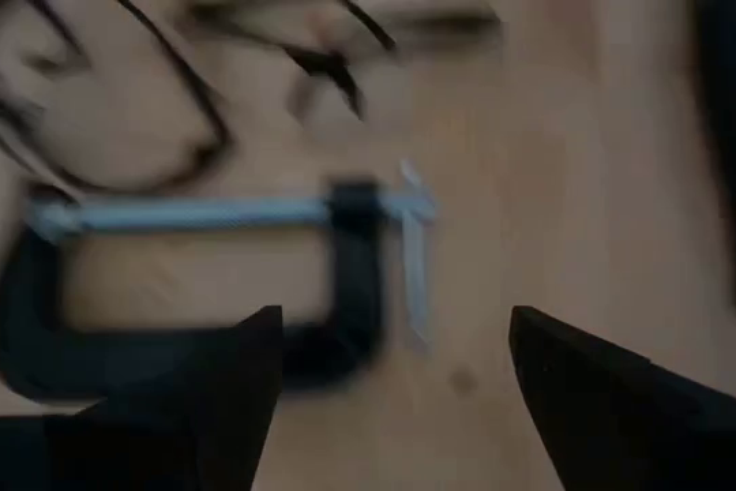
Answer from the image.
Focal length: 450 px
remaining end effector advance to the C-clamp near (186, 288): 67 millimeters
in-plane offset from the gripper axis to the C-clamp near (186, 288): Left: 78 millimeters, down: 23 millimeters
